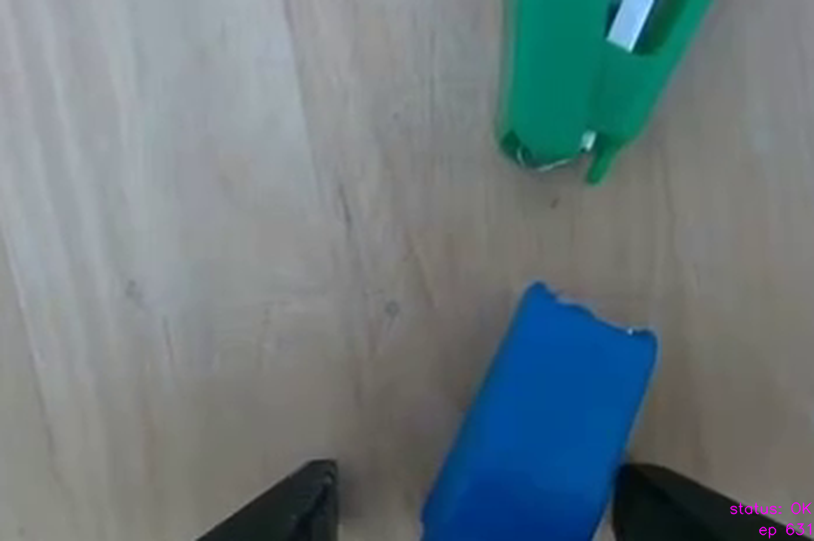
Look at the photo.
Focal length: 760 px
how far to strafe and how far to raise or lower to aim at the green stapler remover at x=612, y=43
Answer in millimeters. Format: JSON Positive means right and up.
{"right_mm": 14, "up_mm": 59}

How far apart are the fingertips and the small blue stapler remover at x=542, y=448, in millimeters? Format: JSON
{"estimate_mm": 23}

